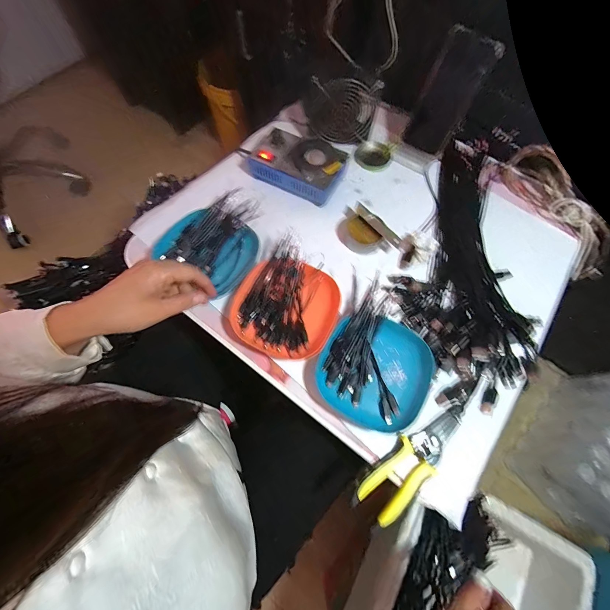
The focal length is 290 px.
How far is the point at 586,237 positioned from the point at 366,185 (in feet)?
1.232

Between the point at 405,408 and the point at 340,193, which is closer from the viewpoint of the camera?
the point at 405,408

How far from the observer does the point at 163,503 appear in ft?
0.754

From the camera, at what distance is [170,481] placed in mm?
248

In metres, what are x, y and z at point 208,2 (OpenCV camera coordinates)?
(-0.257, -0.810, 0.768)

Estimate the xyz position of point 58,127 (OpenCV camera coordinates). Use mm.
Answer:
(-976, -702, 1135)

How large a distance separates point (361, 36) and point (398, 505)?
73.4 centimetres

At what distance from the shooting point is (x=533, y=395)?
2.904ft

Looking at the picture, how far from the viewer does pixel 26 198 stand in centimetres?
109.5

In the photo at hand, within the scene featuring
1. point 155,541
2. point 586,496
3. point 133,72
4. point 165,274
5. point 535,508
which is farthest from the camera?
point 133,72

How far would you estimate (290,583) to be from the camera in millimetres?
690

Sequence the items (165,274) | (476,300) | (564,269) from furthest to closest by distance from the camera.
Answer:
(564,269) → (476,300) → (165,274)

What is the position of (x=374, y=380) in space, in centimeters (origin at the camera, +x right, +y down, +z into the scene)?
(9.3, 10.1, 38.6)

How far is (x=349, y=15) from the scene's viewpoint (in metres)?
0.492

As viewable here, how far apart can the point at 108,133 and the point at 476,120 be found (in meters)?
1.407

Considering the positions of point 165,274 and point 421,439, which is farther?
point 421,439

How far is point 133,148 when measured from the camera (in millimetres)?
1283

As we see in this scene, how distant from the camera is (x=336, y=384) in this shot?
381mm

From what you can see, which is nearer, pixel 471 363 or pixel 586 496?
pixel 471 363

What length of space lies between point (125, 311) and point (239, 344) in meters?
0.150

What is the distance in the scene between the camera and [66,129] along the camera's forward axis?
3.794 feet

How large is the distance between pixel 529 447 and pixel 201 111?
1.619 metres

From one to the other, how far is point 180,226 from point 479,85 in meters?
0.526
